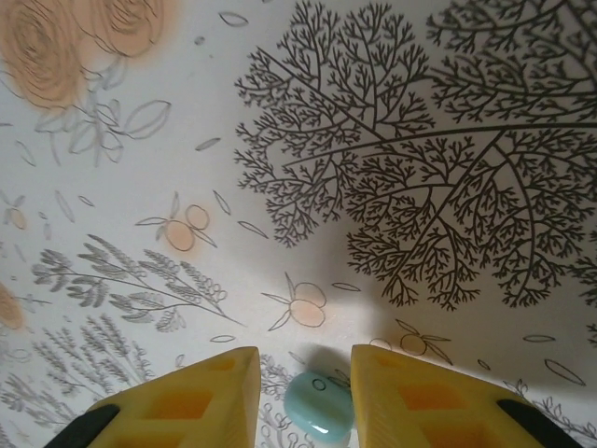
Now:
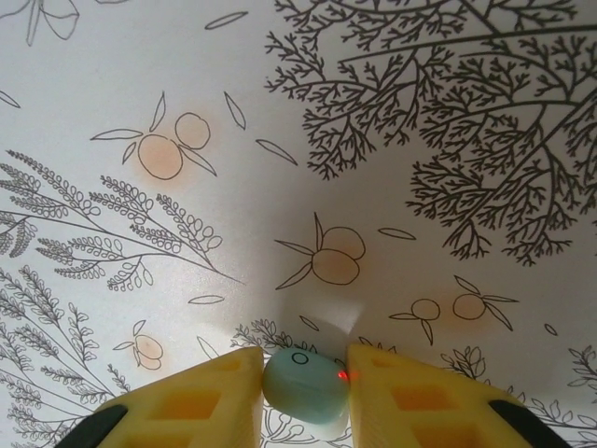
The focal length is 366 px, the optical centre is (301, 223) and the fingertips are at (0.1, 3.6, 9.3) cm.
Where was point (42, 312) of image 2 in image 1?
[116, 347]
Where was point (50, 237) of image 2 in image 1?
[117, 293]
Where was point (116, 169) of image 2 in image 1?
[153, 244]
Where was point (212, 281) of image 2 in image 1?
[224, 324]
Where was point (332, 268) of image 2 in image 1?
[305, 314]
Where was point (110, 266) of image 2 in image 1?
[156, 313]
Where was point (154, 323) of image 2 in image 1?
[190, 357]
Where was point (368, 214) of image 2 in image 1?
[323, 272]
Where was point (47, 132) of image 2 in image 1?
[109, 221]
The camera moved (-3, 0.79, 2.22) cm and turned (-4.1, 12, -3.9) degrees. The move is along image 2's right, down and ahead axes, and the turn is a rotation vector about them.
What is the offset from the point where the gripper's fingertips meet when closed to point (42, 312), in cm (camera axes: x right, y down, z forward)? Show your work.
Match in image 1: (116, 347)
Lens distortion: small
With the camera's turn undone = (116, 347) rotated by (4.1, -12, 3.9) degrees = (4, 317)
Shift in x = 4 - 42 = -38 px
Pixels from centre = 4 - 301 = -297 px
Depth = (focal length * move right - pixels from centre * move ahead) / shift = (366 * (-3) - (-297) * 2.22) / (-38) = (-1098 - (-659.34)) / (-38) = -438.66 / (-38) = 11.5 cm
Right of the camera = (x - centre x) * depth / focal length = (42 - 301) * 11.5 / 366 = -8.1 cm
Down from the camera = (y - centre y) * depth / focal length = (312 - 223) * 11.5 / 366 = 2.8 cm
Offset = (right, down, depth) - fingertips = (-8.1, 2.8, 11.5) - (0.1, 3.6, 9.3) = (-8.2, -0.8, 2.2) cm
Would the fingertips close on that exact spot? no
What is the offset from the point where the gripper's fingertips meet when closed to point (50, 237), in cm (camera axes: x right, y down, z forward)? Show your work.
Match in image 1: (117, 293)
Lens distortion: small
With the camera's turn undone = (117, 293) rotated by (4.1, -12, 3.9) degrees = (6, 257)
Shift in x = 6 - 50 = -44 px
Pixels from centre = 6 - 301 = -295 px
Depth = (focal length * move right - pixels from centre * move ahead) / shift = (366 * (-3) - (-295) * 2.22) / (-44) = (-1098 - (-654.9)) / (-44) = -443.1 / (-44) = 10.1 cm
Right of the camera = (x - centre x) * depth / focal length = (50 - 301) * 10.1 / 366 = -6.9 cm
Down from the camera = (y - centre y) * depth / focal length = (237 - 223) * 10.1 / 366 = 0.4 cm
Offset = (right, down, depth) - fingertips = (-6.9, 0.4, 10.1) - (0.1, 3.6, 9.3) = (-7.0, -3.2, 0.8) cm
Would the fingertips close on that exact spot? no
